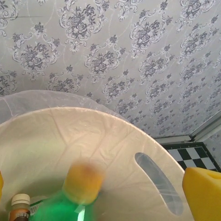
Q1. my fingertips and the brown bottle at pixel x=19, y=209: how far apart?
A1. approx. 11.3 inches

